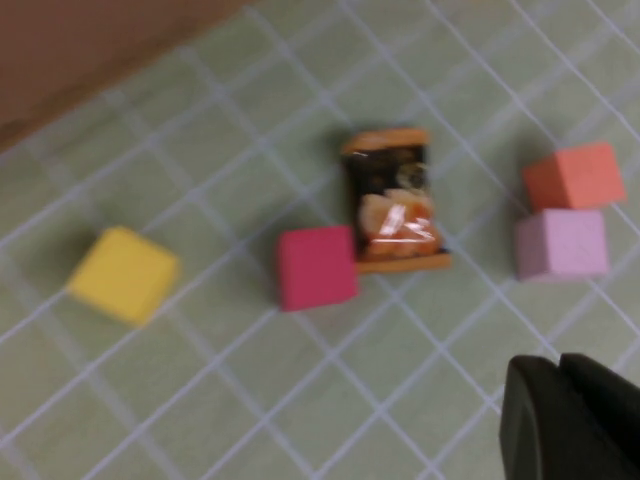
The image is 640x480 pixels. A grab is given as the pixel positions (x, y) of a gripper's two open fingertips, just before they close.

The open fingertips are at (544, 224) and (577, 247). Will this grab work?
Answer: No

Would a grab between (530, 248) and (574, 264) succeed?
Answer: No

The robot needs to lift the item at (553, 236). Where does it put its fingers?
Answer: [[501, 170], [623, 225]]

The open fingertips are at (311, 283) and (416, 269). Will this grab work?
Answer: No

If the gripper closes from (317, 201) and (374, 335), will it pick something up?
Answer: Yes

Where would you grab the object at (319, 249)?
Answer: [[253, 283], [361, 271]]

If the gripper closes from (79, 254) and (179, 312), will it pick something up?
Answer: Yes

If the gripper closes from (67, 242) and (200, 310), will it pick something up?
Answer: Yes

